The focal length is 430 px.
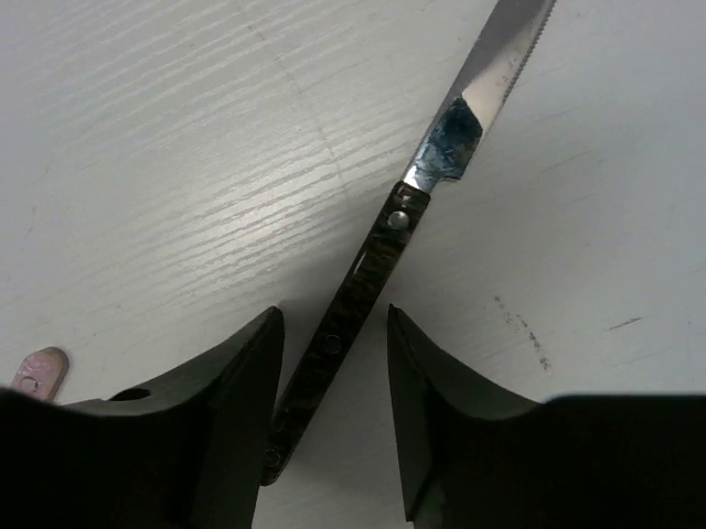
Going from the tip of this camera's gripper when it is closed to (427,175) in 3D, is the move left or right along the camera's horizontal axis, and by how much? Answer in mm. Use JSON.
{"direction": "right", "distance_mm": 31}

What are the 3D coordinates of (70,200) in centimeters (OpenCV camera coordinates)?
(-9.6, -2.4, 14.4)

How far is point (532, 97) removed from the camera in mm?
141

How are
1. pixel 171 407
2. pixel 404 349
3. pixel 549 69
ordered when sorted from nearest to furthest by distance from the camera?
1. pixel 171 407
2. pixel 404 349
3. pixel 549 69

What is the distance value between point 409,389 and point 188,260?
0.093 meters

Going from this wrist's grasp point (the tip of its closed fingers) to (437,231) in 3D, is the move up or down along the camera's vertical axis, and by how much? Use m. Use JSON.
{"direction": "up", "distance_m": 0.030}

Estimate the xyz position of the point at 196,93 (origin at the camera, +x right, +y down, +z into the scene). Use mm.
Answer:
(-51, -58, 140)

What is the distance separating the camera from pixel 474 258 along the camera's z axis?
0.482 ft

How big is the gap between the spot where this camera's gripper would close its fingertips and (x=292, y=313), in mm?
15

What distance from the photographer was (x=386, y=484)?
157mm

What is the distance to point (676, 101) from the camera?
141 millimetres

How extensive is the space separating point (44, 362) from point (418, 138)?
0.149m

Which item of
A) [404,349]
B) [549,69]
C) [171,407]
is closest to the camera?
[171,407]

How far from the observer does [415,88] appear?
0.140m

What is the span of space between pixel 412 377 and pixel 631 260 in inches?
4.10

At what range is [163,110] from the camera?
141 millimetres

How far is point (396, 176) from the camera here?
0.144m

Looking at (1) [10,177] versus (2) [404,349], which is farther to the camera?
(1) [10,177]

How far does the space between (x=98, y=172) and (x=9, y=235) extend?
0.126ft

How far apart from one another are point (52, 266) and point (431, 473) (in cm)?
14.5

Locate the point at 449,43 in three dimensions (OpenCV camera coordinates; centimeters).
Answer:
(3.1, -7.4, 13.9)

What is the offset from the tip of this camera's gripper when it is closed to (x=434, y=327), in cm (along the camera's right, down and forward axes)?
(3.4, 0.3, 0.0)

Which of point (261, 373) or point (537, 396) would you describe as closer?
point (261, 373)

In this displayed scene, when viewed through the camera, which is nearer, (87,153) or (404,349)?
(404,349)

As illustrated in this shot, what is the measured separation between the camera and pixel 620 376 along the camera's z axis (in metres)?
0.152

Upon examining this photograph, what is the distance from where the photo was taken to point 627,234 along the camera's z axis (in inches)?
5.74

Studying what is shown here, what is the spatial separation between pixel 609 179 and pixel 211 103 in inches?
5.31
